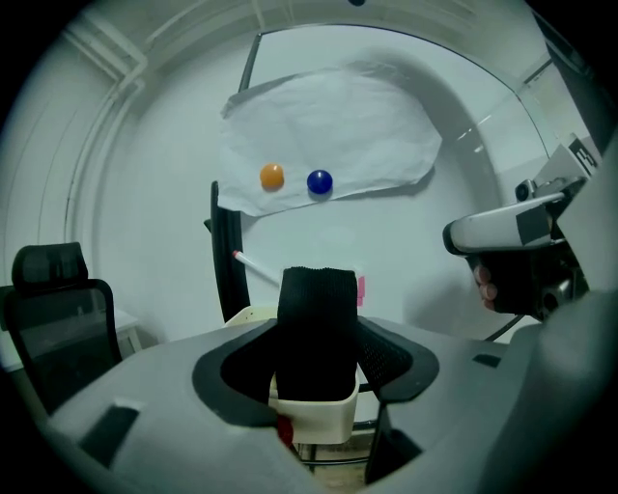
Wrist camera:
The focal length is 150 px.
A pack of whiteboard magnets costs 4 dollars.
How far does the orange magnet @ (x=272, y=176) sit from the point at (x=403, y=225) (centimeters)? Say it as you would aloud.
Answer: seventeen centimetres
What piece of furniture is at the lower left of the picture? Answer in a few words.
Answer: An office chair.
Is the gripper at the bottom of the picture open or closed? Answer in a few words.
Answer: It looks closed.
How far apart, point to point, are the paper sheet @ (x=338, y=126) and the blue magnet @ (x=320, y=181) (centimeters)? Say it as you would aloud.
Answer: eight centimetres
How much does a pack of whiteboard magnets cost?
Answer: A pack of whiteboard magnets costs 4 dollars.
What's the depth to the orange magnet @ (x=272, y=176) (centimeters)? Say it as you would aloud.
Answer: sixteen centimetres
Camera distance of the blue magnet @ (x=320, y=181) (centimeters)? Say it as you would aloud.
Answer: fifteen centimetres
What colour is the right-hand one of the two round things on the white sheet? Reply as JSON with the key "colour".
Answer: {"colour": "blue"}
